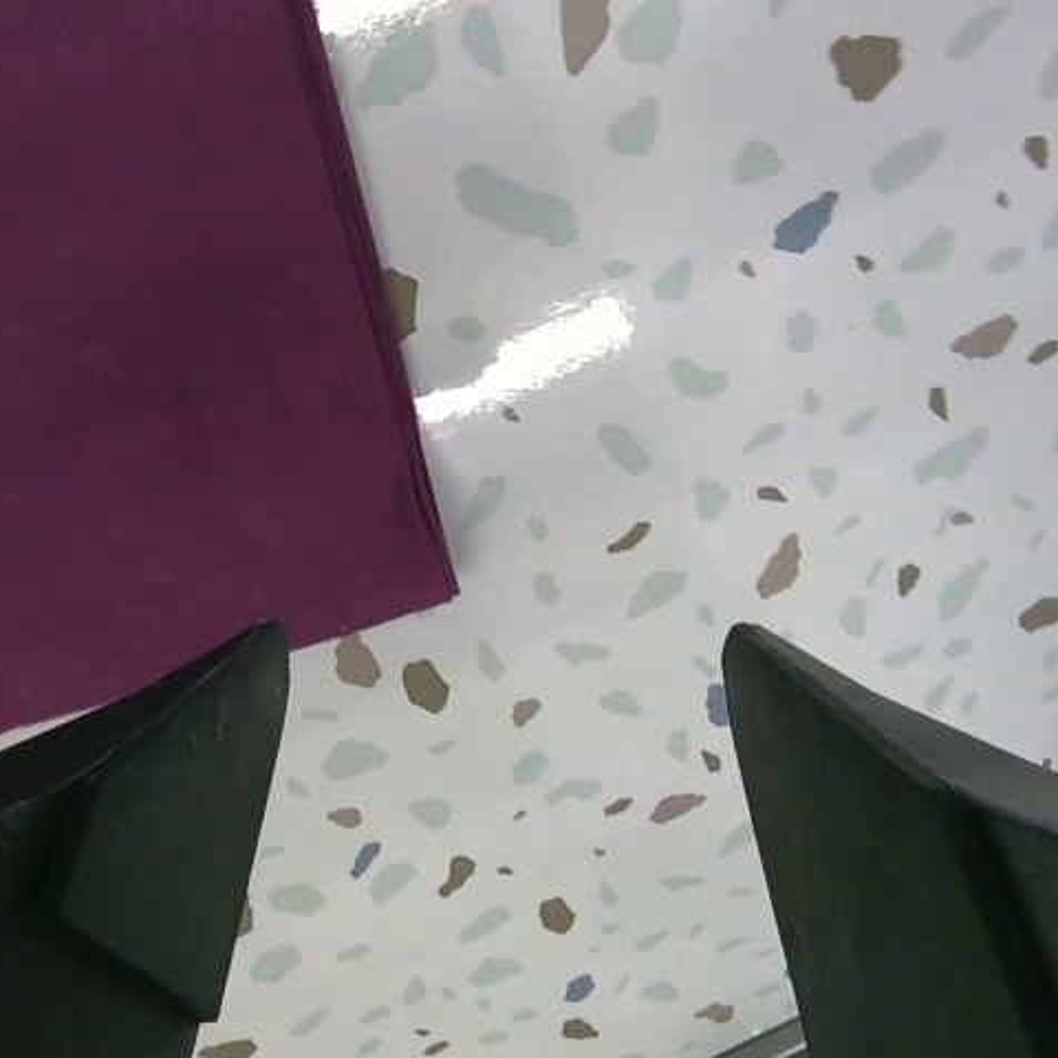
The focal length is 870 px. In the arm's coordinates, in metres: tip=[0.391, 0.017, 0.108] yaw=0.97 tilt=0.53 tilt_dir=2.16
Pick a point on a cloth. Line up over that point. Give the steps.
Cloth: pixel (106, 428)
Spot straight below the gripper: (436, 485)
Error right in the picture ≈ -0.078 m
Error up in the picture ≈ 0.020 m
Picture right, in the arm's axes = (cos(yaw), sin(yaw)) = (cos(0.97), sin(0.97)) = (0.565, 0.825)
Picture up, in the arm's axes = (-sin(yaw), cos(yaw)) = (-0.825, 0.565)
Move = error right × picture right + error up × picture up = -0.078 × (0.565, 0.825) + 0.020 × (-0.825, 0.565) = (-0.061, -0.053) m
Target = tip + move = (0.391, 0.017) + (-0.061, -0.053) = (0.330, -0.036) m
Distance to move = √((-0.061)² + (-0.053)²) = 0.081 m
Lined up to begin with (within 0.02 m)? 0.081 ≥ 0.02, so no
